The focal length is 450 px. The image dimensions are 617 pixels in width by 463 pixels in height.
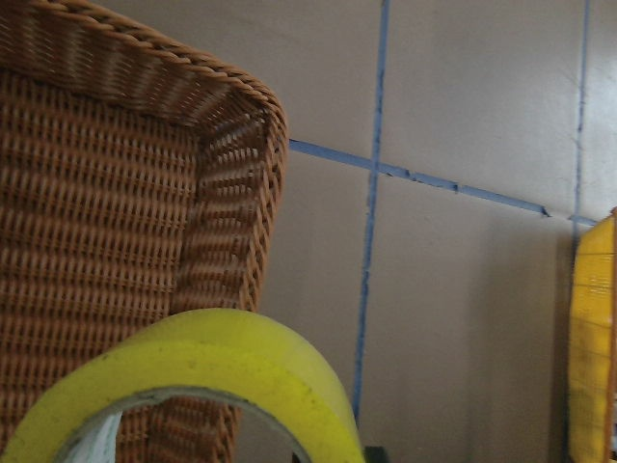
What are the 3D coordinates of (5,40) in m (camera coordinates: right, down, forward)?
(-0.171, -0.109, 0.250)

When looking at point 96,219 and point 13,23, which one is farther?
point 96,219

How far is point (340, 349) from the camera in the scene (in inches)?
16.67

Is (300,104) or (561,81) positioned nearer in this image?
(300,104)

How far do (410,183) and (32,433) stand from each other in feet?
1.350

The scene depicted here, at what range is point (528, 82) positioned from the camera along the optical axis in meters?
0.595

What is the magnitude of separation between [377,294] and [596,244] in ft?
1.242

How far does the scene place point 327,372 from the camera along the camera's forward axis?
0.480 ft

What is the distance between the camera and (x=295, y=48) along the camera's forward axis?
394 millimetres

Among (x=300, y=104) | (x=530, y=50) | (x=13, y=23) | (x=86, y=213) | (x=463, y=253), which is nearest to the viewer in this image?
(x=13, y=23)

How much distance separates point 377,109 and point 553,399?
488 millimetres

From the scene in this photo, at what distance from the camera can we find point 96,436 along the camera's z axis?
134 mm

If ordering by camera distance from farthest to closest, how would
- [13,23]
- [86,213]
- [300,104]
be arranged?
[300,104], [86,213], [13,23]

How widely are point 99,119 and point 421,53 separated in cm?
33.9

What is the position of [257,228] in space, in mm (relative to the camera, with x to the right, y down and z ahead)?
(-34, -4, 298)

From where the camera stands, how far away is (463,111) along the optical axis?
0.521 m

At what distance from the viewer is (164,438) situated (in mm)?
309

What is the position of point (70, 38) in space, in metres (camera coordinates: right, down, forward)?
(-0.134, -0.110, 0.251)

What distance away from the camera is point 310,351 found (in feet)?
0.489

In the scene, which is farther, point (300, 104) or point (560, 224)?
point (560, 224)

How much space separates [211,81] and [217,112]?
0.100ft

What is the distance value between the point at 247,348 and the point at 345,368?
324mm

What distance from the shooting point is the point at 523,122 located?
58.8 centimetres
